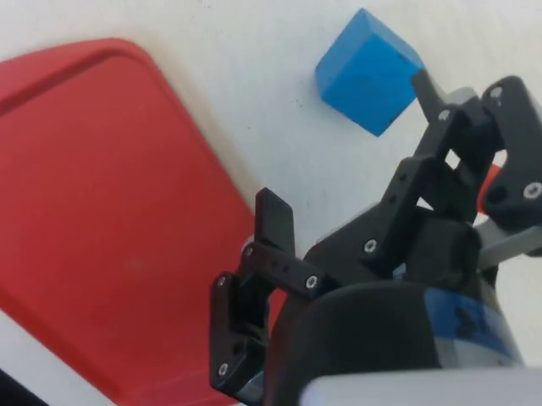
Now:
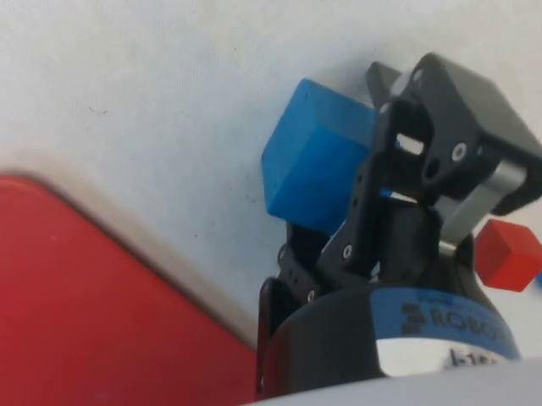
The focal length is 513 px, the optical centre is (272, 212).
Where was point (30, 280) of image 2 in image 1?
[112, 141]
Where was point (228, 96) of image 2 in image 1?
[303, 11]
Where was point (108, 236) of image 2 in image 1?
[183, 114]
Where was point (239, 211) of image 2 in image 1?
[288, 112]
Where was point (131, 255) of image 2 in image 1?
[196, 134]
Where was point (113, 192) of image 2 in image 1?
[197, 76]
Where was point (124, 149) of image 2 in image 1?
[215, 40]
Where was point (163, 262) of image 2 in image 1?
[218, 146]
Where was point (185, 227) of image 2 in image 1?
[243, 117]
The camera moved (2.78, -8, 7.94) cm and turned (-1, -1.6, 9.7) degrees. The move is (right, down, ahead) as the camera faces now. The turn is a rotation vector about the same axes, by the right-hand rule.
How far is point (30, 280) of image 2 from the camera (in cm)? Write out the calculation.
Same point in image 1: (112, 141)
Lens distortion: small
Corrected for the turn = (112, 141) rotated by (1, 1.6, -9.7) degrees = (117, 159)
Parallax in y = 159 - 280 = -121 px
Pixels from centre = 159 - 212 = -53 px
Depth = (focal length × move down - pixels from centre × move ahead) / parallax = (513 × (-8) - (-53) × 7.94) / (-121) = (-4104 - (-420.82)) / (-121) = -3683.18 / (-121) = 30.4 cm
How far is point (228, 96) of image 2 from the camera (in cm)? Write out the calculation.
Same point in image 1: (303, 11)
Lens distortion: small
Corrected for the turn = (303, 11) rotated by (1, 1.6, -9.7) degrees = (282, -3)
Parallax in y = -3 - 96 = -99 px
Pixels from centre = -3 - 212 = -215 px
Depth = (focal length × move down - pixels from centre × move ahead) / parallax = (513 × (-8) - (-215) × 7.94) / (-99) = (-4104 - (-1707.1)) / (-99) = -2396.9 / (-99) = 24.2 cm
